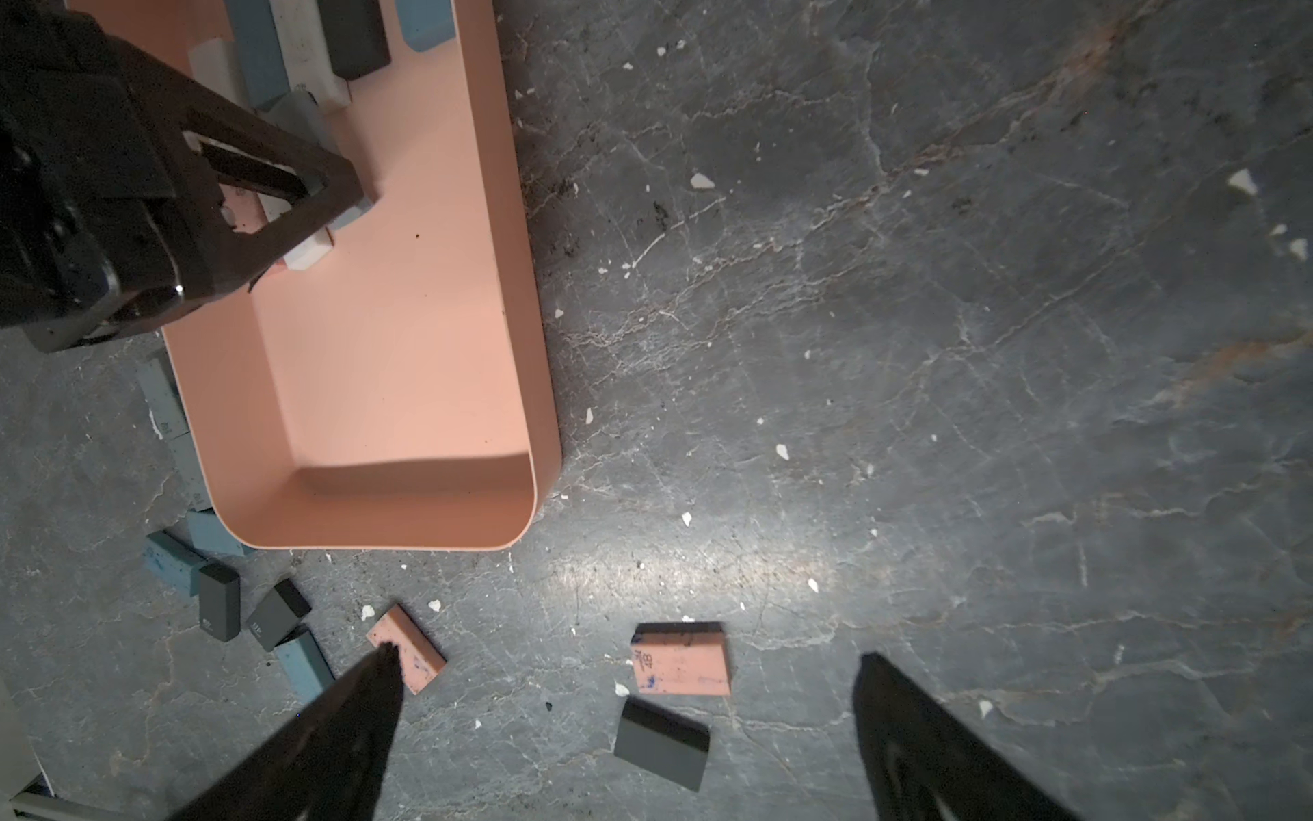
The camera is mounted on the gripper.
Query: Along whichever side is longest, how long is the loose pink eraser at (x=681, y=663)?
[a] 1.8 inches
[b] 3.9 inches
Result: [a]
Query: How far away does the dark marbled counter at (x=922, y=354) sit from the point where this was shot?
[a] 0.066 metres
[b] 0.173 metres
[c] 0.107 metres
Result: [b]
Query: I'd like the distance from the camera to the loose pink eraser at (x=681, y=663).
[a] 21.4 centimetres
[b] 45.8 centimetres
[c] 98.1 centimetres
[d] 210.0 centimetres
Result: [a]
